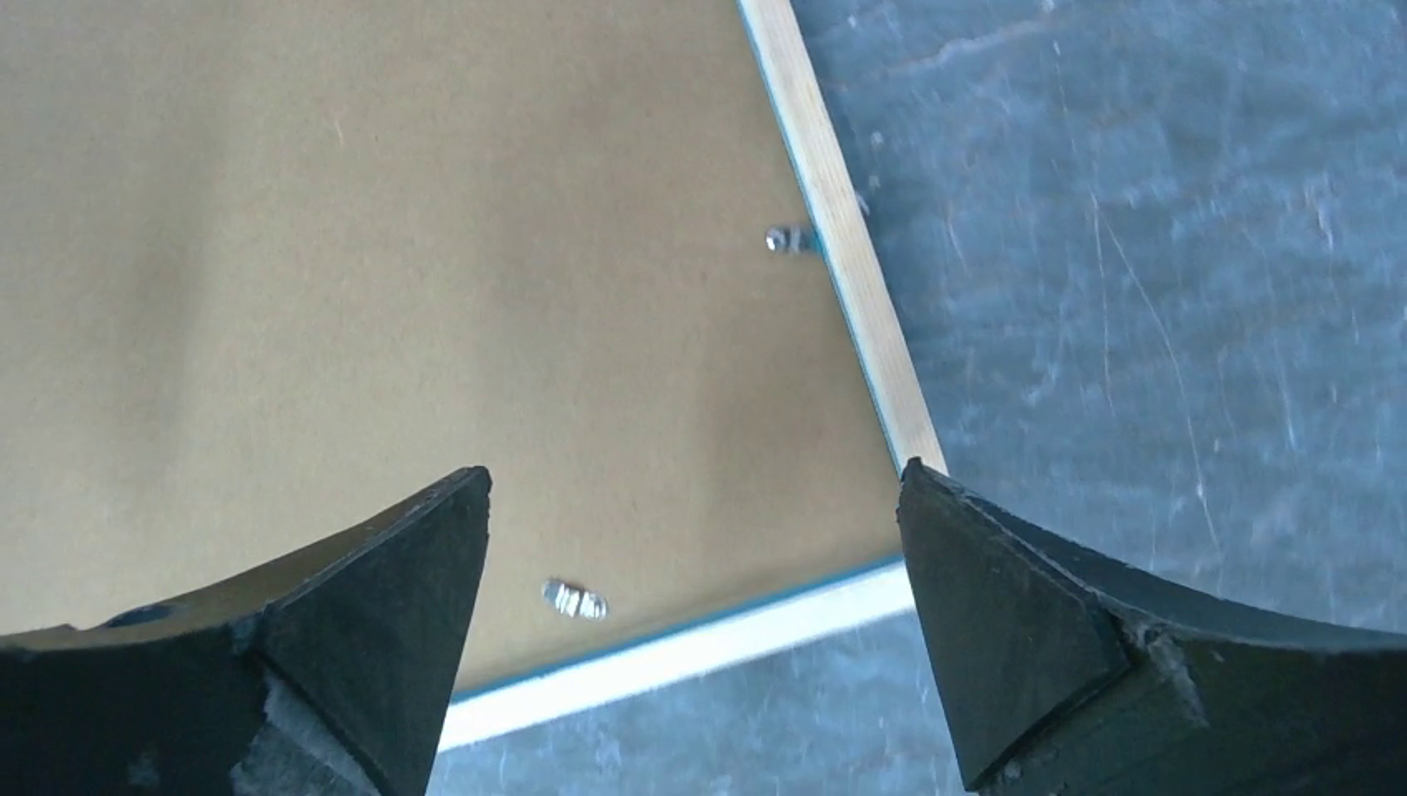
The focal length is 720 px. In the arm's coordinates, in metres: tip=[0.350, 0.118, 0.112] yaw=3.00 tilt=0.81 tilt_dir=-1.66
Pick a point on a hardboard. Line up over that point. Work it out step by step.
Hardboard: at (389, 264)
Spot straight below the gripper: (713, 426)
Offset right in the picture ≈ -0.114 m
Offset up in the picture ≈ 0.057 m
Picture right, in the arm's axes = (cos(yaw), sin(yaw)) = (cos(3.00), sin(3.00)) = (-0.990, 0.141)
Picture up, in the arm's axes = (-sin(yaw), cos(yaw)) = (-0.141, -0.990)
Move = offset right * picture right + offset up * picture up = -0.114 * (-0.990, 0.141) + 0.057 * (-0.141, -0.990) = (0.105, -0.073) m
Goal = tip + move = (0.350, 0.118) + (0.105, -0.073) = (0.455, 0.045) m
Distance to move = sqrt(0.105^2 + (-0.073)^2) = 0.128 m
Lined up already (within 0.02 m)? 0.128 >= 0.02, so no
